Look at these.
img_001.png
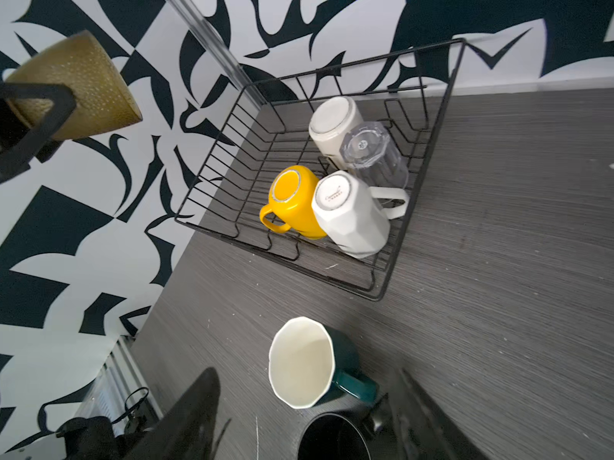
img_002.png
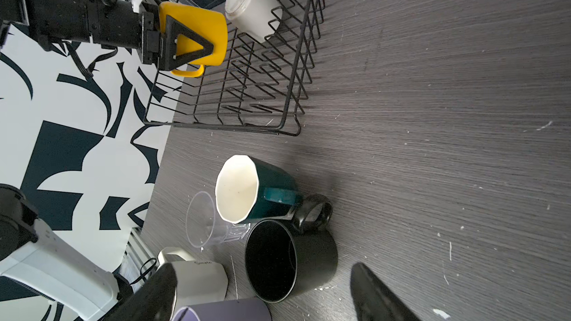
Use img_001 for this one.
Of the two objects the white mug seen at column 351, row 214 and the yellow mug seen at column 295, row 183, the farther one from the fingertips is the yellow mug.
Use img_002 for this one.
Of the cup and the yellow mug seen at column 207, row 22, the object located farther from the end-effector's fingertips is the yellow mug.
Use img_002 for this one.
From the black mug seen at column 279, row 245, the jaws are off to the left as seen in the photo.
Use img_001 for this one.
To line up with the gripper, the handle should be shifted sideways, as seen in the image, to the left.
